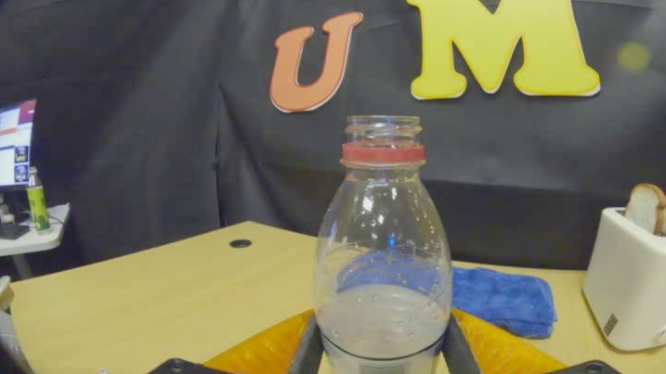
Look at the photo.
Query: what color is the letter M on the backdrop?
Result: The letter M is yellow.
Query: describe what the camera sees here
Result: A gripper holds a clear plastic bottle over a light wooden table, with a blue cloth and a toaster with bread nearby and big letters on a black curtain behind.
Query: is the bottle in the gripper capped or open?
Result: It's open, with no cap on it.
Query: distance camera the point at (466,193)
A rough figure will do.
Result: 505mm
